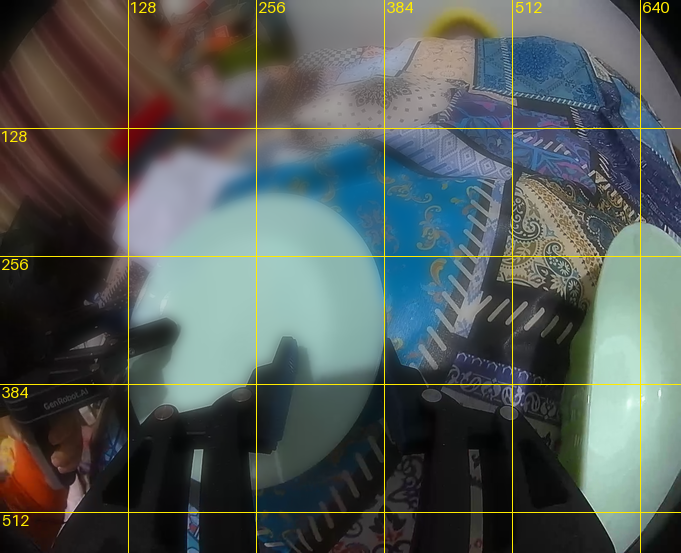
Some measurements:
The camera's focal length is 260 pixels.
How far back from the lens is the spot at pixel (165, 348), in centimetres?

15.2

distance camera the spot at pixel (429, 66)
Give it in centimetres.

35.6

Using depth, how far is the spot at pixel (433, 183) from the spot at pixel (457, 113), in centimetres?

16.9

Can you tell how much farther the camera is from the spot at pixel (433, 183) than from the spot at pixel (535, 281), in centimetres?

5.4

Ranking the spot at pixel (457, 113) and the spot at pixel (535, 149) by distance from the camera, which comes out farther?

spot at pixel (457, 113)

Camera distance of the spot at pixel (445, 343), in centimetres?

11.5

